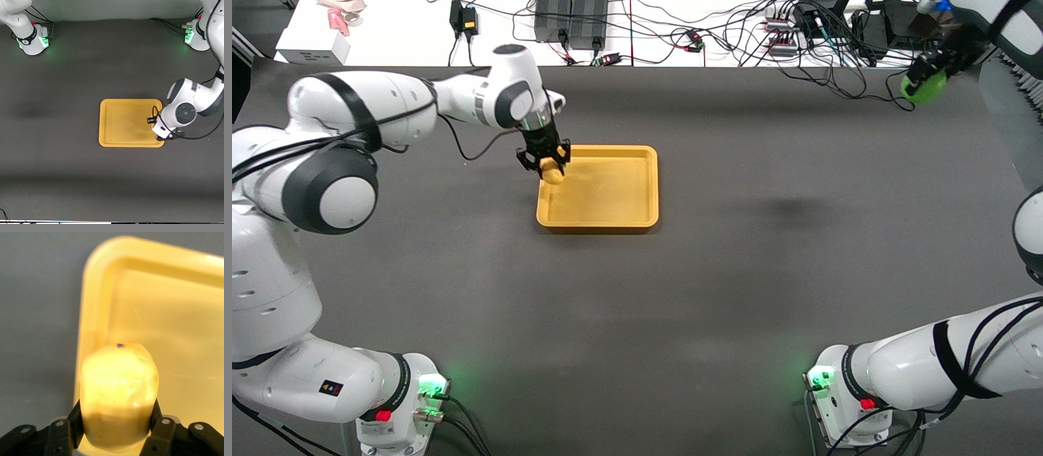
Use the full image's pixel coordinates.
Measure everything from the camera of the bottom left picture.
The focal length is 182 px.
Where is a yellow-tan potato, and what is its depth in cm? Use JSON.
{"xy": [119, 393], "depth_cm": 11.5}
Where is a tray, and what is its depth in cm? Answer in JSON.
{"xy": [203, 335], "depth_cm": 20.1}
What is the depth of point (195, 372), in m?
0.220
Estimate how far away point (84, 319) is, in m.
0.165
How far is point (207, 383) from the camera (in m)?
0.228
